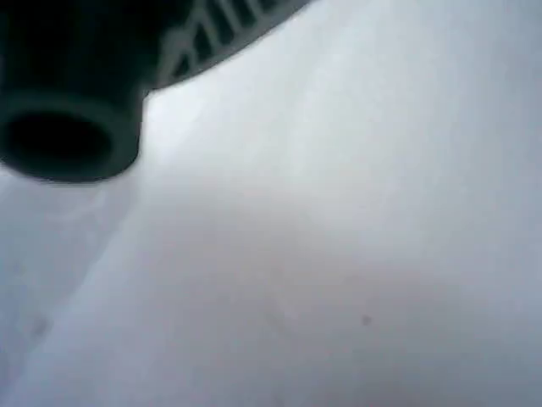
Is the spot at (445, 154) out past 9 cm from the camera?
yes
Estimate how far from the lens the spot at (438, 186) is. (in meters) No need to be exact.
0.16 m
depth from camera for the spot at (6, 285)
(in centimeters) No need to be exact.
16 cm
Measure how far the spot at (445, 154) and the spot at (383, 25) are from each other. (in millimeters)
56 mm
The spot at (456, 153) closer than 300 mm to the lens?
yes
